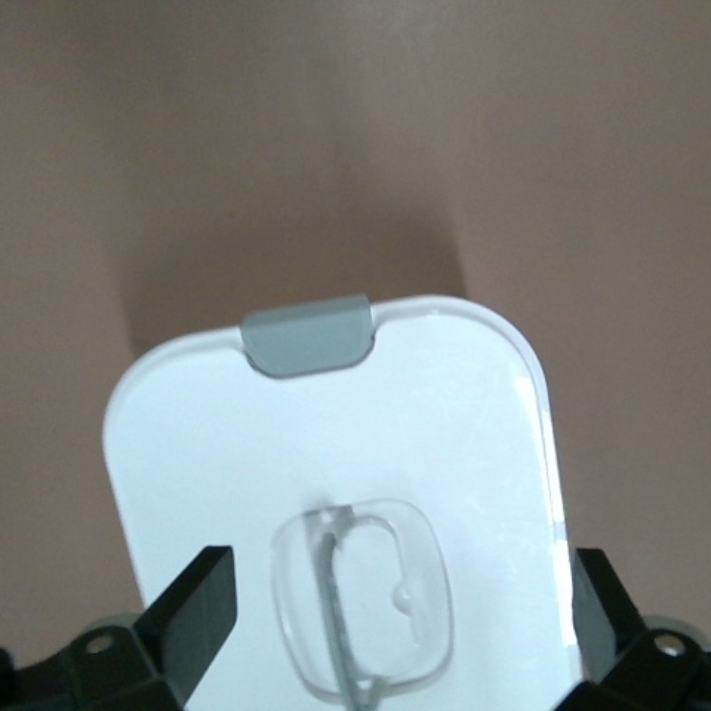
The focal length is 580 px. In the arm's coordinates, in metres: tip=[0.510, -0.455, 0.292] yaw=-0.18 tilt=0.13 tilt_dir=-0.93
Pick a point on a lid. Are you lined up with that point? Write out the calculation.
Lid: at (374, 477)
Where the gripper would land: (395, 432)
Offset right in the image ≈ -0.013 m
Offset up in the image ≈ -0.026 m
Image right, in the arm's axes = (cos(yaw), sin(yaw)) = (cos(-0.18), sin(-0.18)) = (0.984, -0.179)
Image up, in the arm's axes = (-sin(yaw), cos(yaw)) = (0.179, 0.984)
Move = offset right * image right + offset up * image up = -0.013 * (0.984, -0.179) + (-0.026) * (0.179, 0.984) = (-0.017, -0.023) m
New position = tip + move = (0.510, -0.455) + (-0.017, -0.023) = (0.493, -0.478) m
Distance to move = sqrt((-0.017)^2 + (-0.023)^2) = 0.029 m
Lined up (within 0.02 m)? 0.029 >= 0.02, so no
